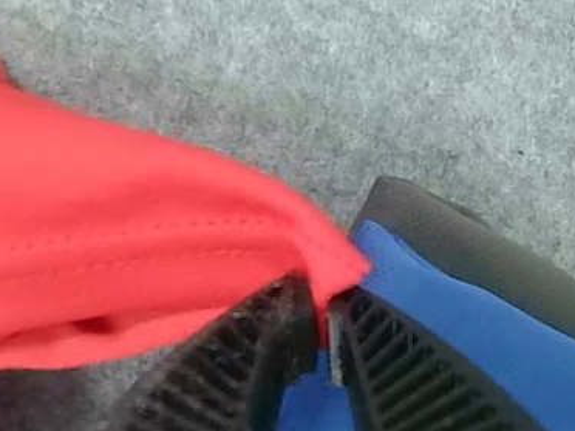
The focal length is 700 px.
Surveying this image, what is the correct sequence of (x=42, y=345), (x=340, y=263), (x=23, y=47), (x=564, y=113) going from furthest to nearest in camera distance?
(x=564, y=113)
(x=23, y=47)
(x=42, y=345)
(x=340, y=263)

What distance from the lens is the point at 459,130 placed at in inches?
8.19

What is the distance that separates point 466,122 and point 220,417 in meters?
0.138

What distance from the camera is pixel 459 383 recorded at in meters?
0.102

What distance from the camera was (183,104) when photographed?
195 mm

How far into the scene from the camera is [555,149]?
21.3cm

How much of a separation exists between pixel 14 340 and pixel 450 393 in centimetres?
9.9

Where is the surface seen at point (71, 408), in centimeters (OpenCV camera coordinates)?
(-5.6, 5.0, 19.1)

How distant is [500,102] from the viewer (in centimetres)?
21.0

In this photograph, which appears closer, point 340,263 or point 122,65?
point 340,263

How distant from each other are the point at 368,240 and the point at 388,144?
2.26 inches

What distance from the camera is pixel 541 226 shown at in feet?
0.698

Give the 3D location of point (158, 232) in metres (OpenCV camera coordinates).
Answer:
(-0.026, 0.003, 0.149)

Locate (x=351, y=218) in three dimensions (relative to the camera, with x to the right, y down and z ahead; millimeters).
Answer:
(19, 1, 204)

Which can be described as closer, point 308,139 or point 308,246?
point 308,246

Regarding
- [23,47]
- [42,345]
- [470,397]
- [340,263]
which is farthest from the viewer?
[23,47]

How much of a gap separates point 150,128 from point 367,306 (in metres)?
0.092

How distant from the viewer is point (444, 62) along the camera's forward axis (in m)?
0.207

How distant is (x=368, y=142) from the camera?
20.4cm

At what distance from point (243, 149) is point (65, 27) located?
0.181 ft

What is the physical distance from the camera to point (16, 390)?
18.9 cm

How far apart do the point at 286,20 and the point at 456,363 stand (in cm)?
12.5
